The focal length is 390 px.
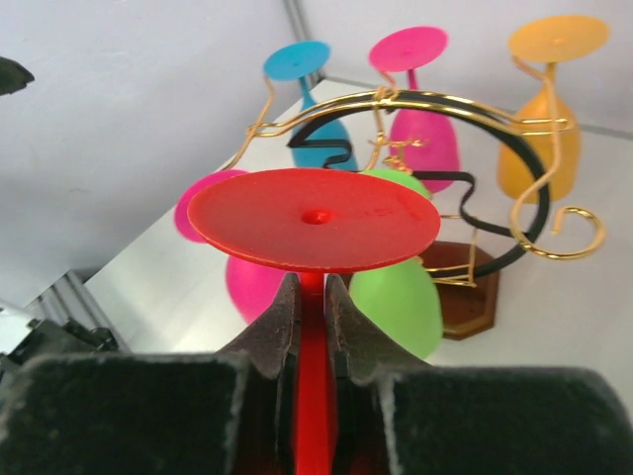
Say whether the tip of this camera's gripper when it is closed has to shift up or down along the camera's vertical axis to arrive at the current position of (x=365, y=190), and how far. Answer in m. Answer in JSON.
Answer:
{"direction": "up", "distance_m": 0.033}

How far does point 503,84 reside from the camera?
0.676 metres

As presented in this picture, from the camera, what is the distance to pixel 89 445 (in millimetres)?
30

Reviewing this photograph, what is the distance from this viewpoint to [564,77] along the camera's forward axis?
0.598 m

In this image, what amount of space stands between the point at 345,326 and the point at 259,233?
0.035m

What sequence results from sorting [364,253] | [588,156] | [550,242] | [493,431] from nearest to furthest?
[493,431] < [364,253] < [550,242] < [588,156]

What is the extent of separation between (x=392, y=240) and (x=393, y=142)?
0.823 ft

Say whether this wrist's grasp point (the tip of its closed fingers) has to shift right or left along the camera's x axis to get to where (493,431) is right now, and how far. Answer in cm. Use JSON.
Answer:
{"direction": "right", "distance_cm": 1.6}

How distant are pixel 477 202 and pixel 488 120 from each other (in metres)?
0.313

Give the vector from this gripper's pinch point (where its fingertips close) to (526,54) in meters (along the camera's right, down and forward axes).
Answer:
(0.181, -0.175, 0.182)

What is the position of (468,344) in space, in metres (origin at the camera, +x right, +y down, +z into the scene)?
(0.174, 0.126, 0.451)

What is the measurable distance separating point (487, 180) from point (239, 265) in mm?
431

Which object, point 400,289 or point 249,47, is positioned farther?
point 249,47

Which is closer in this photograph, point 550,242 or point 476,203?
point 550,242

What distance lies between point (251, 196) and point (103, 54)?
72.2 cm

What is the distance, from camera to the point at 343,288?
0.407 ft

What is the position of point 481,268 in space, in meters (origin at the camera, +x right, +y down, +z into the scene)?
(0.190, 0.037, 0.453)

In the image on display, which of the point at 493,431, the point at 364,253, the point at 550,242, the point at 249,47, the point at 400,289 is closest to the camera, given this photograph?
the point at 493,431

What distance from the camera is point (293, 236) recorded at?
0.353 feet

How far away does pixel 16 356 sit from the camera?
442mm

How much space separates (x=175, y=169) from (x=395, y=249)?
2.719ft

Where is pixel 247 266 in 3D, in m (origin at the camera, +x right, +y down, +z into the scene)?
(-0.065, 0.027, 0.352)

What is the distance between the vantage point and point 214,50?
0.802 m

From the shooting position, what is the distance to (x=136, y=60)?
2.330 feet

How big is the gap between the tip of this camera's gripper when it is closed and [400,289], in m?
0.165

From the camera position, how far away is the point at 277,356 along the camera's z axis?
0.245 feet
